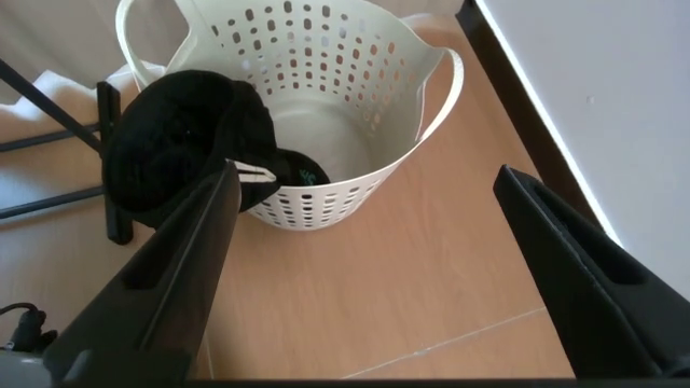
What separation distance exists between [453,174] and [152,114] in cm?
63.8

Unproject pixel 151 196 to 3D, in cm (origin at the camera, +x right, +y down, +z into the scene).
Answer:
(-24.1, 0.4, 43.6)

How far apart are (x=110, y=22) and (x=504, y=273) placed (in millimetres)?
1008

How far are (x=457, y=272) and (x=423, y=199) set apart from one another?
174 mm

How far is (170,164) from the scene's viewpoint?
43.6 centimetres

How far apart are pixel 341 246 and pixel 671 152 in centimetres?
58.5

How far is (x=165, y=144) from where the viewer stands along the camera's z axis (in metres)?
0.44

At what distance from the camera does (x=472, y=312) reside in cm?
71.0

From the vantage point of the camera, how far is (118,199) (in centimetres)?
41.8

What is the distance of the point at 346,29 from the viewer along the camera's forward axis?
0.63m

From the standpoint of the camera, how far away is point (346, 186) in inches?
17.94

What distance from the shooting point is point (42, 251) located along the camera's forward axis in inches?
27.56

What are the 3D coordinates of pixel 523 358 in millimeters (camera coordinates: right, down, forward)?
(351, 322, 676)

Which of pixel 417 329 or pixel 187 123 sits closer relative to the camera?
pixel 187 123

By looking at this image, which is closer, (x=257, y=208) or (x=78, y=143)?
(x=257, y=208)

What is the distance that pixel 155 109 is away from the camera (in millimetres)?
444

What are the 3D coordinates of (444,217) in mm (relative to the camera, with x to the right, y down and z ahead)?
(227, 53, 786)

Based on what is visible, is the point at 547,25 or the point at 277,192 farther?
the point at 547,25

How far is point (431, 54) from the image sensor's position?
51.4 cm

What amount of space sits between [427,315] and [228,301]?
0.40 m

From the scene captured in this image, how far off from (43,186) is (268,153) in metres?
0.60
